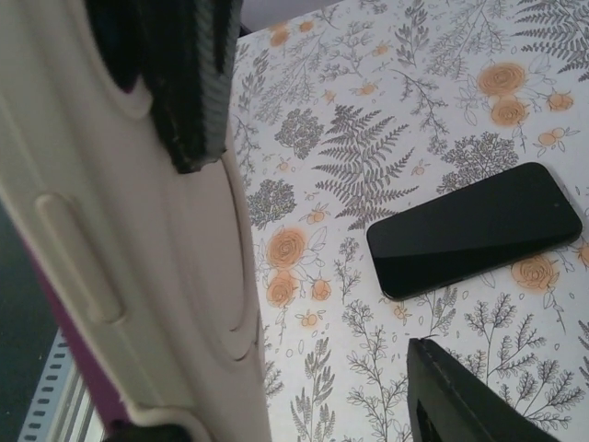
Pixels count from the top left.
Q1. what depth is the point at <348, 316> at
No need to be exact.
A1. 31 cm

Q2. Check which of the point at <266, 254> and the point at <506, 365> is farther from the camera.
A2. the point at <266, 254>

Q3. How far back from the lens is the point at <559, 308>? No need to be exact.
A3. 25 cm

